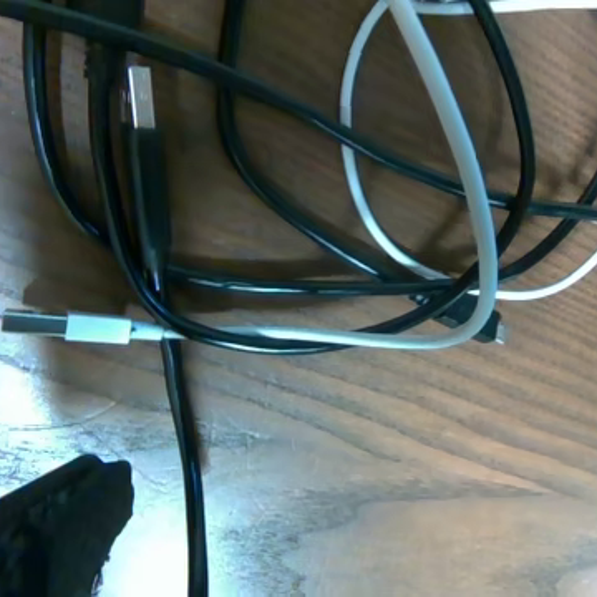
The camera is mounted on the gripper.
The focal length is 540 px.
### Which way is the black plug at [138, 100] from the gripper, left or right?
left

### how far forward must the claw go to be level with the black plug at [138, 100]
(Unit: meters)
0.063

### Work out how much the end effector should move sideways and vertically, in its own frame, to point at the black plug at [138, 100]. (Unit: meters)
left: 0.055 / up: 0.059

